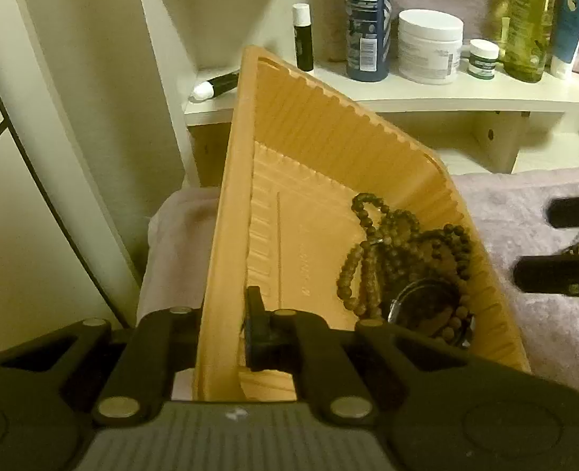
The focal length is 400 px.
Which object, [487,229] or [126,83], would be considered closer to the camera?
[487,229]

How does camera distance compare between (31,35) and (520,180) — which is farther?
(520,180)

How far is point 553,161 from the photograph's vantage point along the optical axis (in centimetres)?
40.5

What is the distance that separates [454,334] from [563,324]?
0.12m

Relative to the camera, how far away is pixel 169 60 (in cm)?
28.2

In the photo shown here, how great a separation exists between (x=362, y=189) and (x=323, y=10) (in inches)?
6.71

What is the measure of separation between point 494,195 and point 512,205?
22mm

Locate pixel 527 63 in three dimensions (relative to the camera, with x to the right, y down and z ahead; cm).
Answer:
(24.8, -16.4, 32.1)

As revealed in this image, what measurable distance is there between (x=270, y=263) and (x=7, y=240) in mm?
307

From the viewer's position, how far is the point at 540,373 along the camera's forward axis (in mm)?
235

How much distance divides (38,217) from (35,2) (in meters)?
0.25

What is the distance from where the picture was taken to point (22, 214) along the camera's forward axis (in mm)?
369

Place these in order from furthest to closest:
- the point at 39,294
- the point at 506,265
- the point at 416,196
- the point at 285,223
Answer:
the point at 39,294
the point at 416,196
the point at 506,265
the point at 285,223

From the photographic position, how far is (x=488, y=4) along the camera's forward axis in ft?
1.04

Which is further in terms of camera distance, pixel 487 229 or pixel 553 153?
pixel 553 153

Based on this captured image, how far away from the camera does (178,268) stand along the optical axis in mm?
328

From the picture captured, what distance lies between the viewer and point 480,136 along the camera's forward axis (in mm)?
418

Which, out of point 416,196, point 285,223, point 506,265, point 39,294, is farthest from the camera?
point 39,294

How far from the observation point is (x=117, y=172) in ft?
1.52

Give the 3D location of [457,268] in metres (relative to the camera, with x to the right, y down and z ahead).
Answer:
(0.123, 0.026, 0.270)

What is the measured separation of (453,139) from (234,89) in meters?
0.26

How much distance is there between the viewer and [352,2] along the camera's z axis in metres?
0.29

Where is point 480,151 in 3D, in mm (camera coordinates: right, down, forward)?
(224, -91, 415)
